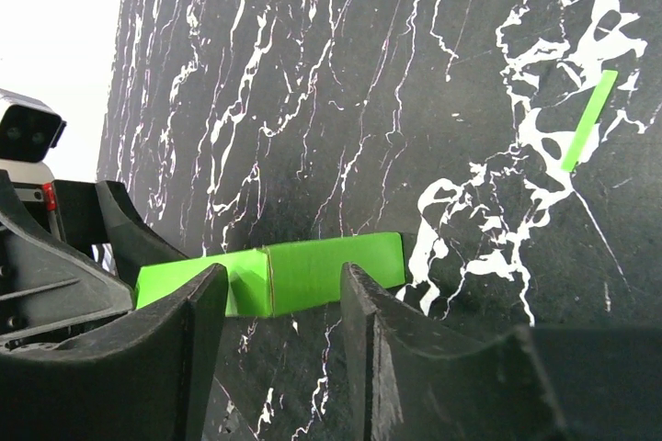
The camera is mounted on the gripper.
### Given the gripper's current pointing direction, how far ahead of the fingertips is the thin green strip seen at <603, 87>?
0.038 meters.

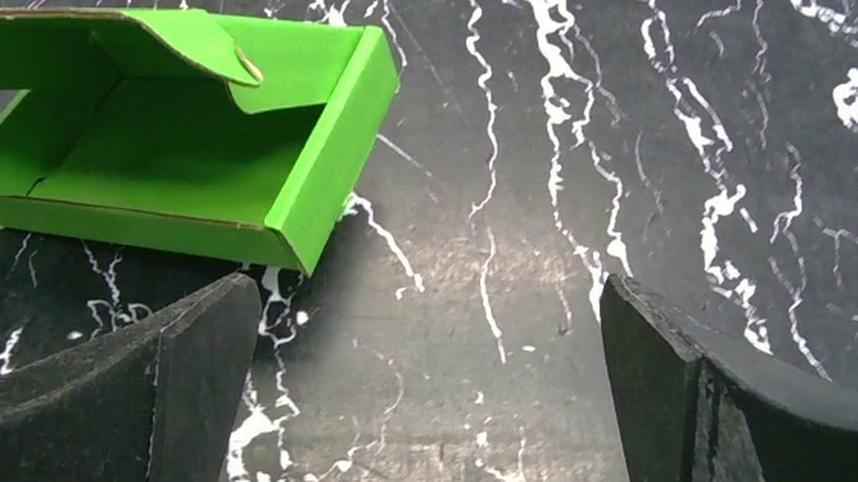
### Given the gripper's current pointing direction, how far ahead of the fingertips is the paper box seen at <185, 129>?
0.099 meters.

